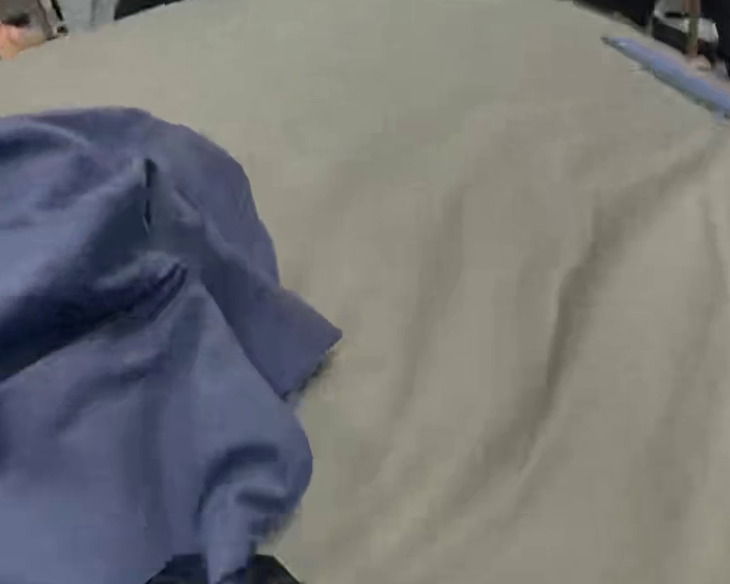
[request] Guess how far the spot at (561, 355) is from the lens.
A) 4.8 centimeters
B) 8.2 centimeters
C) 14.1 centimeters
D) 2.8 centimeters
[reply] C
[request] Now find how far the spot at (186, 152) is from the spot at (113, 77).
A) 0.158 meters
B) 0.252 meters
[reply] B
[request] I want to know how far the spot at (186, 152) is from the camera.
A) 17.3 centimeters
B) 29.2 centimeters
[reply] A
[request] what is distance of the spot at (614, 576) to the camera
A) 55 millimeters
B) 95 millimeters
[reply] B
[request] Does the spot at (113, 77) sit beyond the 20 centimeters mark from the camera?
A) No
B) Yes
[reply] B
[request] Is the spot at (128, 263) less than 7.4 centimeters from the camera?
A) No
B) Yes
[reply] A
